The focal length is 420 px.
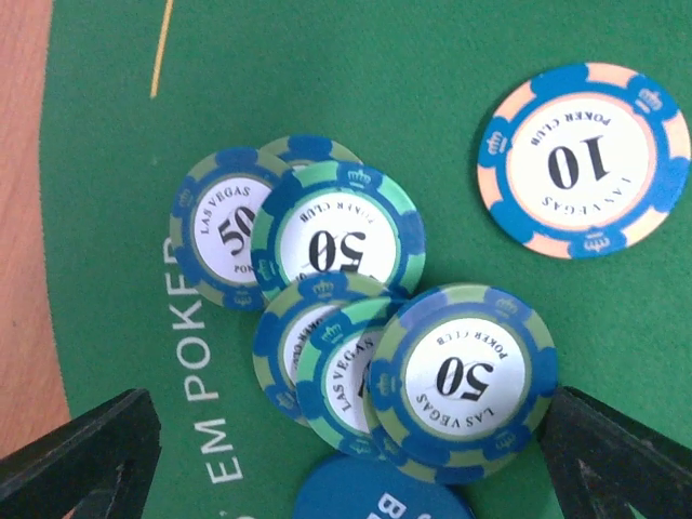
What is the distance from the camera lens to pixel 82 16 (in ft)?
0.386

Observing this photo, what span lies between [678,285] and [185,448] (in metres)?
0.129

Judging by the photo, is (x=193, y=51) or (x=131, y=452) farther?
(x=193, y=51)

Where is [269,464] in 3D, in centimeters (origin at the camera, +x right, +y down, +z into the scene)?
(-2.0, 5.5, 11.5)

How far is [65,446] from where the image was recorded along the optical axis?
0.066 meters

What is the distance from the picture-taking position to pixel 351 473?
0.106 m

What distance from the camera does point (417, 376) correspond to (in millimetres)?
86

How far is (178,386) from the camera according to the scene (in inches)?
4.72

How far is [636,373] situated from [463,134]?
0.209ft

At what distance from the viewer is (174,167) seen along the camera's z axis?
11.4cm

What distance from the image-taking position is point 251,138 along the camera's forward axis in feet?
0.353

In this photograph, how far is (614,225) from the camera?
0.086 metres

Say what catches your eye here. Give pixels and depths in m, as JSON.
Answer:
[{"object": "overlapping chips", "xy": [346, 231], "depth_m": 0.095}]

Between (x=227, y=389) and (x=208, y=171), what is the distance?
59 millimetres

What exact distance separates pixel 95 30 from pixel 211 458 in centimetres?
12.5

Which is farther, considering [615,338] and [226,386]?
[226,386]

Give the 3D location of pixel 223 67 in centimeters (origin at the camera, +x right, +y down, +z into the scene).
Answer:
(-3.1, -5.0, 10.8)
